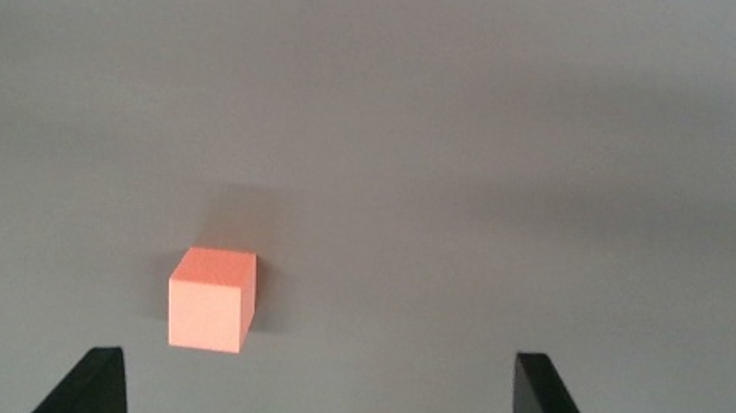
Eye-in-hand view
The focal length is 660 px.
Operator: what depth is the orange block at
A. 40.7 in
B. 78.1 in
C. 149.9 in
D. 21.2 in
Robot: D. 21.2 in
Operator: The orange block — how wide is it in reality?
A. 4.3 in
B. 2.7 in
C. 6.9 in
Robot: B. 2.7 in
